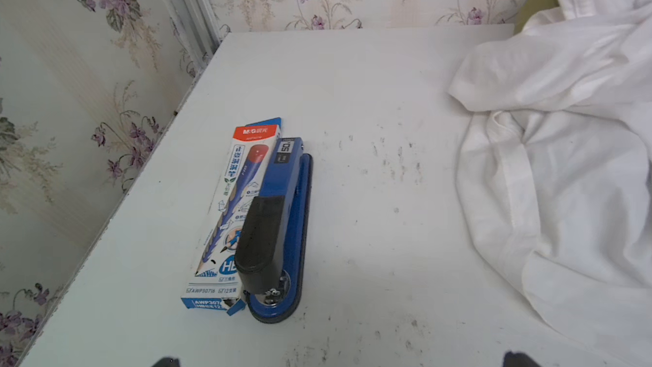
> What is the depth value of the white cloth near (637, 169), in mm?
About 210 mm.
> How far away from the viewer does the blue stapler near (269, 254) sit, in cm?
About 21.6 cm.
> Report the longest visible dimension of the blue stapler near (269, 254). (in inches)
About 5.8 in.
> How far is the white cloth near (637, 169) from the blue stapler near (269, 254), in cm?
About 24.3 cm.
